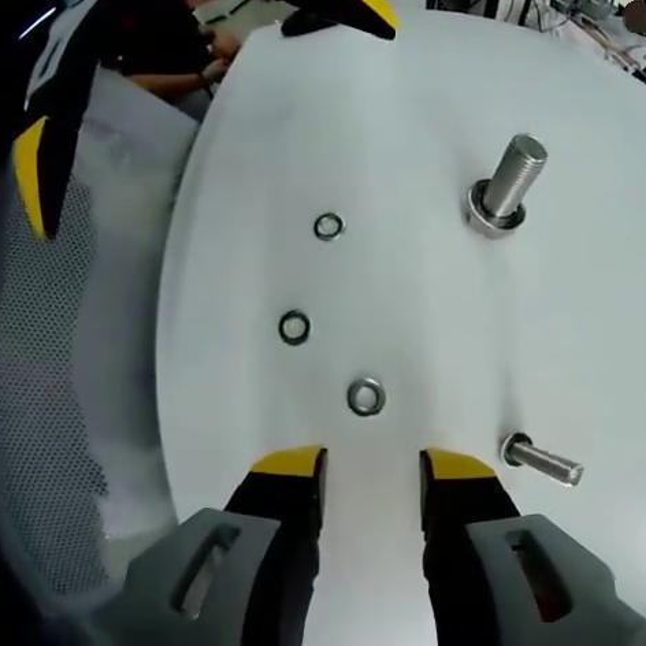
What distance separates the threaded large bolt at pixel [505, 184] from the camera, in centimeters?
11.8 centimeters
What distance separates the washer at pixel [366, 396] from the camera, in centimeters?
14.5 centimeters
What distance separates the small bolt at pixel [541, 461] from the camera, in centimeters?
9.8 centimeters
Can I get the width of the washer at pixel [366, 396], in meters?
0.019 meters
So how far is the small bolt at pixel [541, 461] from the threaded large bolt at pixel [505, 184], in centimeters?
13.0 centimeters
